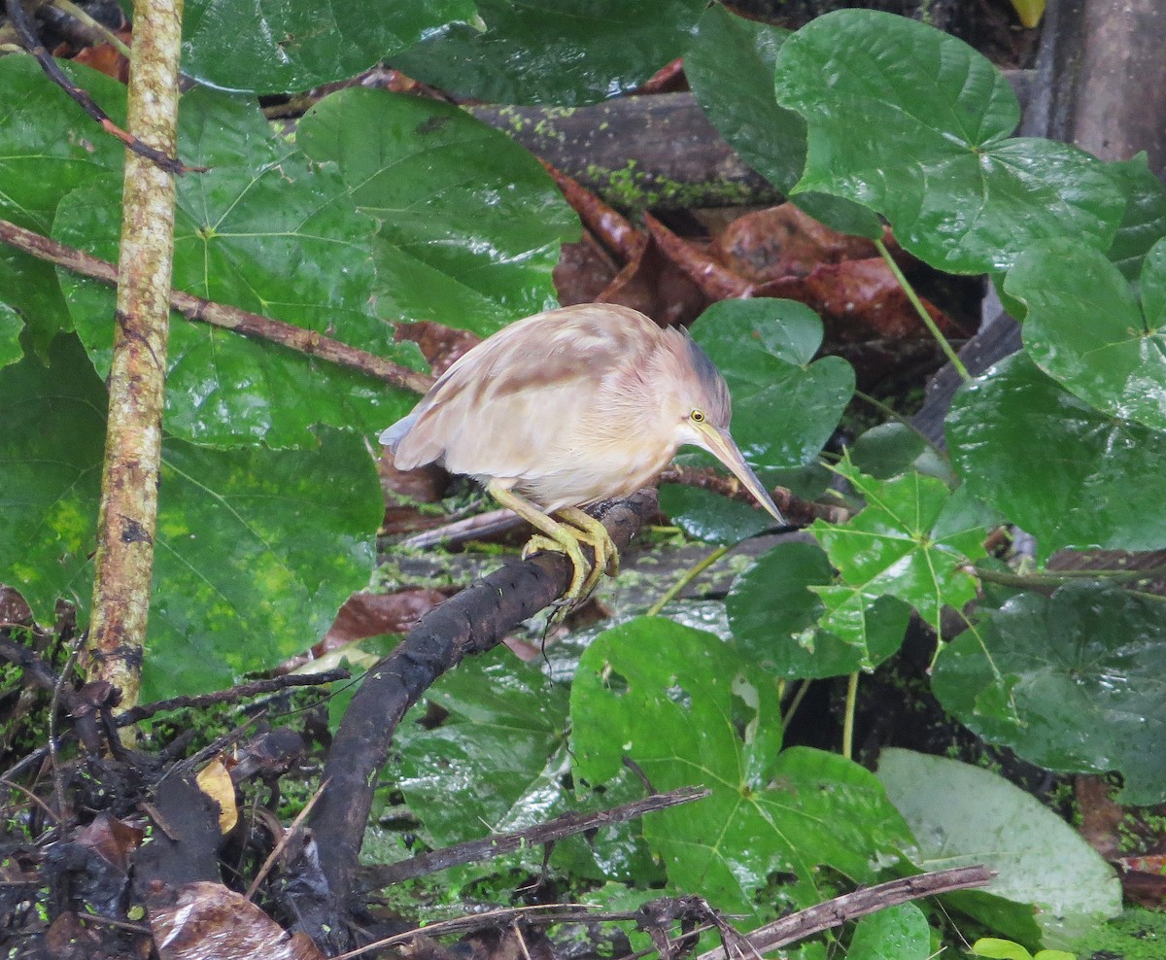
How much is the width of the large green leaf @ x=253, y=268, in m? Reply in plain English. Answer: Something like 0.140 m.
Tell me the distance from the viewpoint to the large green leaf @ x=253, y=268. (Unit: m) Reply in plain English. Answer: Close to 0.741 m.
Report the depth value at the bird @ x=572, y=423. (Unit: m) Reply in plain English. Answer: Its depth is about 0.733 m.
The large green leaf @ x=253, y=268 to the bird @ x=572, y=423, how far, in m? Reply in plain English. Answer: It comes to 0.162 m.
